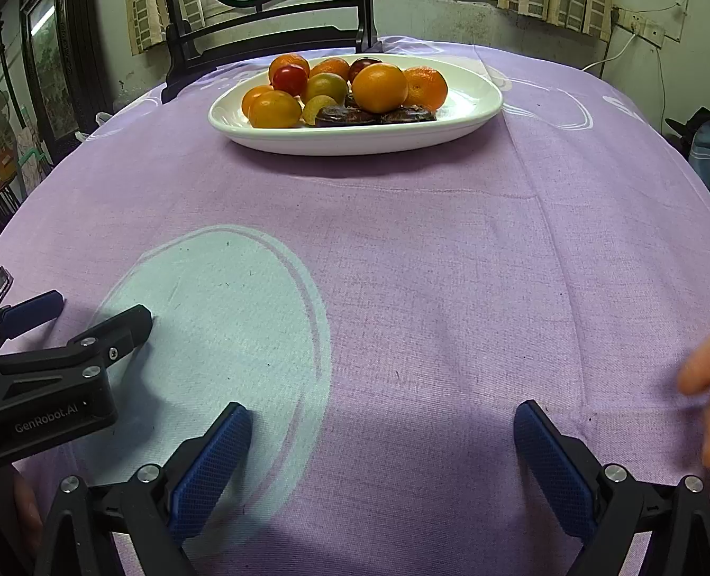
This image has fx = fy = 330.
I need to know if point 174,372 is closer than 77 mm to the camera. Return a boolean.
=> false
Farther one, point 574,352 or point 430,479?
=> point 574,352
Depth to point 345,350, please.
=> 127 mm
Quick one: depth of point 281,156?
=> 225 mm
I need the actual distance from point 430,479 to point 198,291, not the on-screen one.
=> 136 mm
How far is point 499,250 from me, looking through this camera?
=> 153 mm
Judging from the image, how far is point 174,372 from point 345,350?
=> 78 mm
What's the camera's distance to point 198,291?
=> 153 mm
